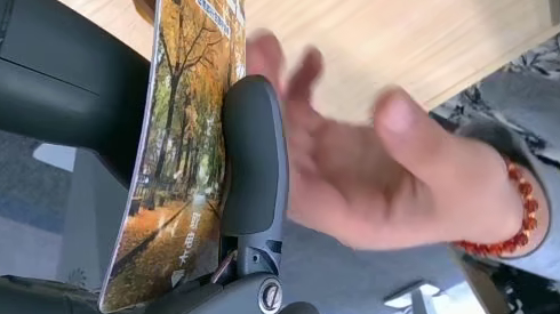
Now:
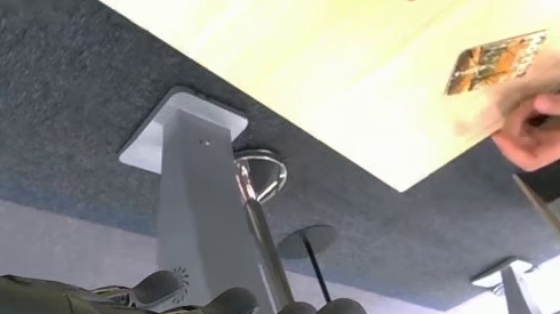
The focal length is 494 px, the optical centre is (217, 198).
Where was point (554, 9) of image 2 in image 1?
[389, 50]
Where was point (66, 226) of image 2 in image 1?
out of view
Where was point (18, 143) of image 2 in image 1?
out of view
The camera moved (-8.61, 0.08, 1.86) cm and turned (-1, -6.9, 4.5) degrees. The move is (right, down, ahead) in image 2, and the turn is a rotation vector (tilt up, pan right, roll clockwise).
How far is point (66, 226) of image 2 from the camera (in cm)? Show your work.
Same point in image 1: out of view, so can't triangulate
Estimated depth: about 192.8 cm
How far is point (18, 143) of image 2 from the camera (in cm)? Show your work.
Same point in image 1: out of view, so can't triangulate
Estimated depth: about 148.8 cm
